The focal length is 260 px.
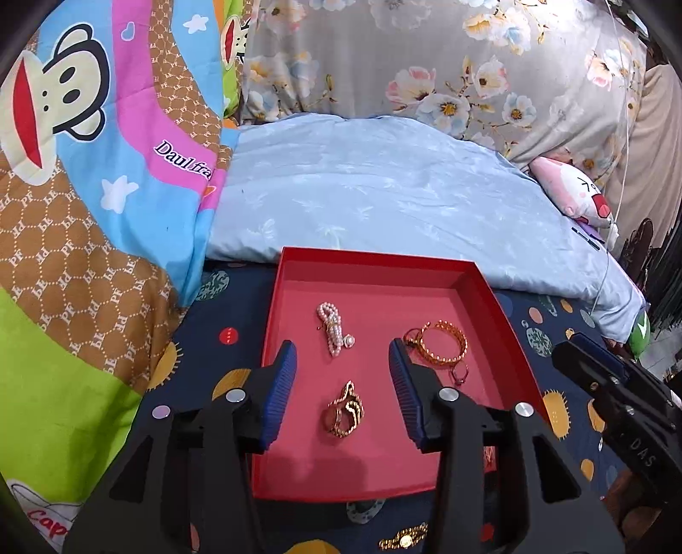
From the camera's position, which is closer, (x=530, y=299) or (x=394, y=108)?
(x=530, y=299)

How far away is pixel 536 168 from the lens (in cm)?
82.7

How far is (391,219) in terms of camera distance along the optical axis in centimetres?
38.4

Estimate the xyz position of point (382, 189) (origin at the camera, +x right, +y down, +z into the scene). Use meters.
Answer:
(0.075, -0.160, 0.458)

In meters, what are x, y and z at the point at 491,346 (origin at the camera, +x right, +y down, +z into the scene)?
(0.169, 0.078, 0.254)

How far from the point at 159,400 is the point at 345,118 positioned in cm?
104.0

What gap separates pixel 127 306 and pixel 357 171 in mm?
472

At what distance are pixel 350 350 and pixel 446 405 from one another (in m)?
0.184

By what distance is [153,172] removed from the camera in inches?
11.25

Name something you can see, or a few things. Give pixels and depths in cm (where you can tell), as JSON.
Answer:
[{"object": "gold chain", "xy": [346, 410]}, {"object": "monkey-print quilt", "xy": [85, 192]}, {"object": "pearl bracelet", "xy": [333, 327]}, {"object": "gold watch", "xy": [403, 539]}, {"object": "light blue pillow", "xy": [384, 192], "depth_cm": 45.3}, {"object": "floral cover", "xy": [469, 64]}]

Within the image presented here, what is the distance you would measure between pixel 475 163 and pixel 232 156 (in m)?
0.794

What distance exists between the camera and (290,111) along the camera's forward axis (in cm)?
87.1

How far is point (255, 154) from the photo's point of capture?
522 mm

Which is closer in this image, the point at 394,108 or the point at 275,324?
the point at 275,324

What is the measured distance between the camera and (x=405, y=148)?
2.454 ft

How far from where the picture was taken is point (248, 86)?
691 millimetres

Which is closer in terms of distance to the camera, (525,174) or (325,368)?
(325,368)

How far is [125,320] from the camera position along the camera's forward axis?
185 millimetres
